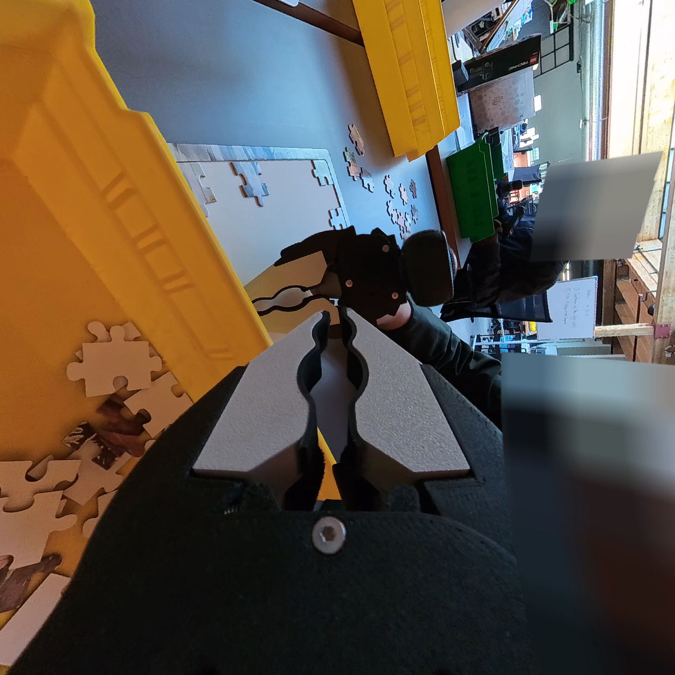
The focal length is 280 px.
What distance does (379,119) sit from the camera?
0.536 m

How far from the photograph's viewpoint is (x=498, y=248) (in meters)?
1.121

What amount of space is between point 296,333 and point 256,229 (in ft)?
0.681

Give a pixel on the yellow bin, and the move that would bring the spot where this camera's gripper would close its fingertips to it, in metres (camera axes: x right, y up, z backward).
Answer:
(120, 204), offset (-0.104, 0.049, 0.017)

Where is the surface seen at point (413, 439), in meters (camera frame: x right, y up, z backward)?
(0.019, -0.026, -0.071)

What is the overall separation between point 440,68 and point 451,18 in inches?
10.31

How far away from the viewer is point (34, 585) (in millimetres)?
144

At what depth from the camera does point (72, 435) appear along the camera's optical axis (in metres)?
0.157

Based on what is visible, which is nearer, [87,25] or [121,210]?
[87,25]

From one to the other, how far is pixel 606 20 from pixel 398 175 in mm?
7008

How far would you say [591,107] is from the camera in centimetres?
467.5

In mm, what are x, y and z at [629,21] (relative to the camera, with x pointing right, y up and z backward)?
(4338, 4699, -4212)

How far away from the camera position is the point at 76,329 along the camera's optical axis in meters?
0.164

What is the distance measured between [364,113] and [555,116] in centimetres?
647.3

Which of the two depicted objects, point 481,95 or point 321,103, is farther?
point 481,95

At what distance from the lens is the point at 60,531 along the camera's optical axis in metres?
0.153

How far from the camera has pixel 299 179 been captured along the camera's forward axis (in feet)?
1.108

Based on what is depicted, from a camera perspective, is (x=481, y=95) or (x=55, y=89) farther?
(x=481, y=95)
